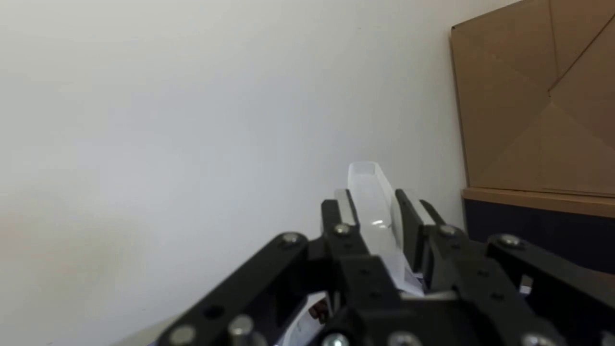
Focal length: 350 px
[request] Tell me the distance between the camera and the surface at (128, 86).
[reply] approximately 64.3 cm
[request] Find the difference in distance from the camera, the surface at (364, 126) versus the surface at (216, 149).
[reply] approximately 24.4 cm
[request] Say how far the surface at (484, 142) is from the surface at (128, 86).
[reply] approximately 110.4 cm
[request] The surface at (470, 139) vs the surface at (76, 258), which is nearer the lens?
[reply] the surface at (76, 258)
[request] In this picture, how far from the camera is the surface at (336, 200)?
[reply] approximately 16.0 cm
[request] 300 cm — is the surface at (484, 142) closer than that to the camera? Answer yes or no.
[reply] yes
